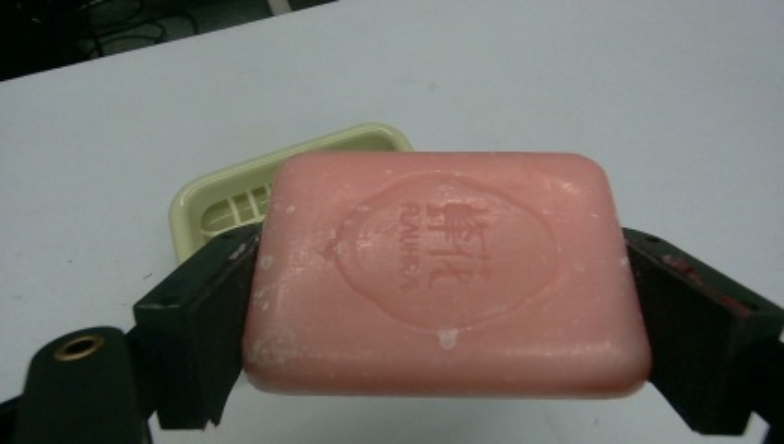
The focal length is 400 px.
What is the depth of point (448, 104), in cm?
26.6
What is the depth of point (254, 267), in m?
0.08
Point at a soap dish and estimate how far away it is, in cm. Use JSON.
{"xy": [219, 204], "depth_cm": 20.3}
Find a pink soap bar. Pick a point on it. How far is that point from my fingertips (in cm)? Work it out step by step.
Where the fingertips would meet: at (426, 248), depth ≈ 11.4 cm
Pink soap bar: at (444, 283), depth ≈ 7.5 cm
Ahead = object depth − fingertip depth = 7.5 − 11.4 = -3.9 cm
Right of the fingertips ≈ 0.0 cm
Down from the fingertips ≈ 0.4 cm
Total distance = √(ahead² + right² + down²) = √((-3.9)² + 0.0² + 0.4²) = 3.9 cm
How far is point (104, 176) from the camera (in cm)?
23.6
